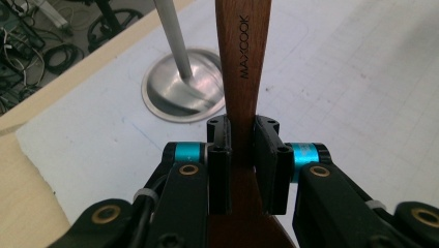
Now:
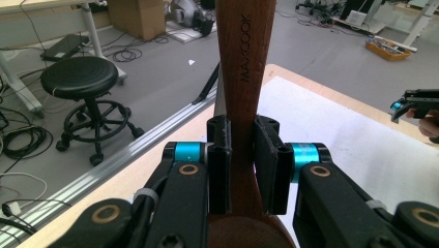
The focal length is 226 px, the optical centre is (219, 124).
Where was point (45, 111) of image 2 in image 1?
[72, 28]
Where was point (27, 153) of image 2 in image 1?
[65, 68]
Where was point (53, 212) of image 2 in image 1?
hidden
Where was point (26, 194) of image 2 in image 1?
hidden
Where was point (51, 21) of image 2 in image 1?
out of view
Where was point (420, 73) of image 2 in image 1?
out of view
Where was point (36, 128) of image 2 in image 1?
[68, 46]
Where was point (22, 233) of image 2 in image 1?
hidden
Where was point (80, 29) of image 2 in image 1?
out of view
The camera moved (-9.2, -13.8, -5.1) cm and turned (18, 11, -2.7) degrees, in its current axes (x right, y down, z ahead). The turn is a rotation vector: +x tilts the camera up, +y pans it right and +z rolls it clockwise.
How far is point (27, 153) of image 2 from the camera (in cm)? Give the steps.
Same point in image 1: (65, 68)
Lens distortion: small
Corrected for the turn = (65, 68) rotated by (-18, -11, 2.7) degrees = (0, 128)
Shift in x = 0 - 27 = -27 px
Pixels from centre = 0 - 219 = -219 px
Depth = (focal length * move right - pixels from centre * move ahead) / shift = (226 * (-9.2) - (-219) * (-5.1)) / (-27) = (-2079.2 - 1116.9) / (-27) = -3196.1 / (-27) = 118.4 cm
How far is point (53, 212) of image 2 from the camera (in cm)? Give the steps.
Same point in image 1: hidden, so can't triangulate
Depth ~ 98.4 cm
